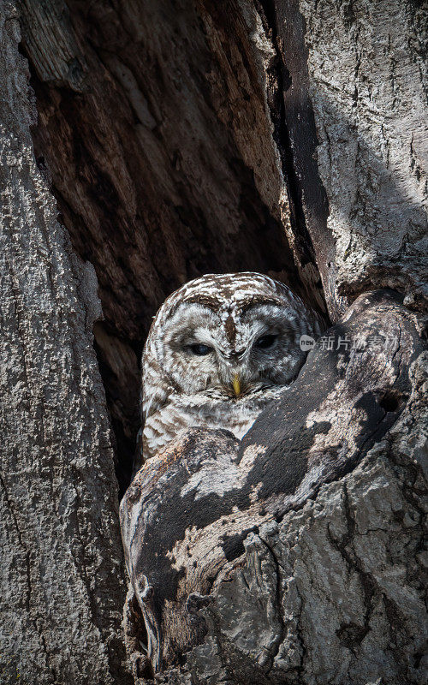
Camera-to-owl at column 219, row 354 range? Measure in inches. Number only.
23
